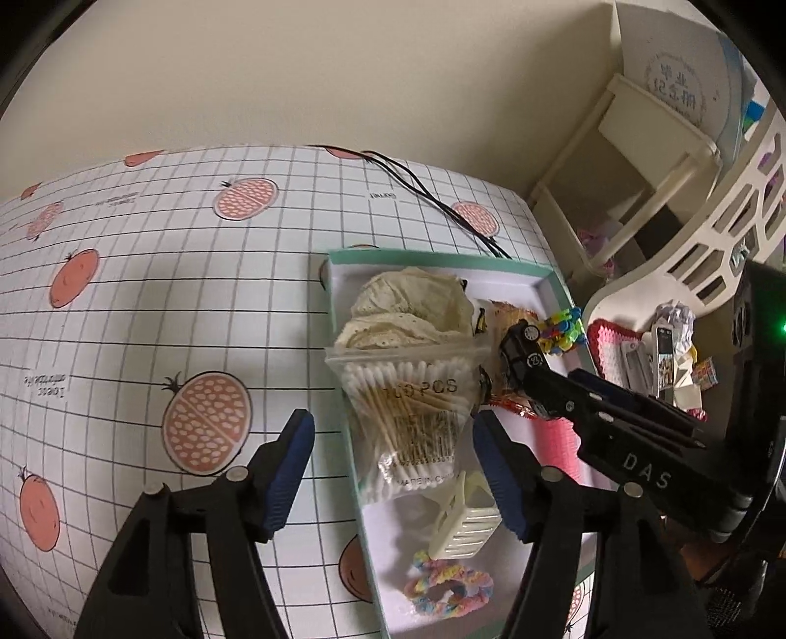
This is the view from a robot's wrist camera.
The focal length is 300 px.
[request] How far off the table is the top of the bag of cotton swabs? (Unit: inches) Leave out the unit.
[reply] 2.3
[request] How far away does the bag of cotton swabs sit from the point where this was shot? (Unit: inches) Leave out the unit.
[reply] 6.0
